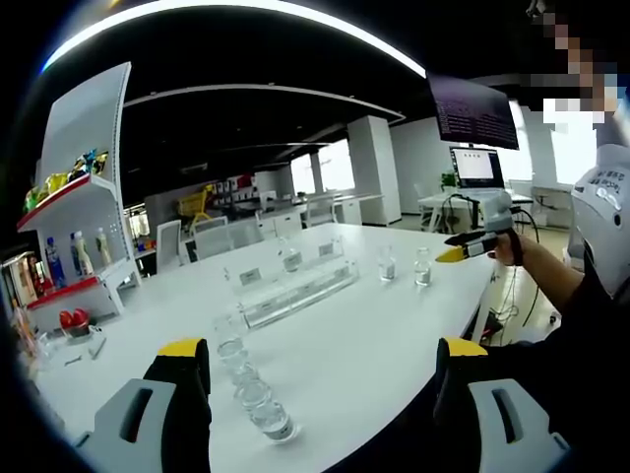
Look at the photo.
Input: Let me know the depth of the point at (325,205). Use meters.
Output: 3.11 m.
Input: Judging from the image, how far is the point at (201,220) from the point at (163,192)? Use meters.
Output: 3.33 m.
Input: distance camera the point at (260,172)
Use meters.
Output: 5.51 m.
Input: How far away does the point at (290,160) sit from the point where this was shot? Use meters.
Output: 5.96 m.
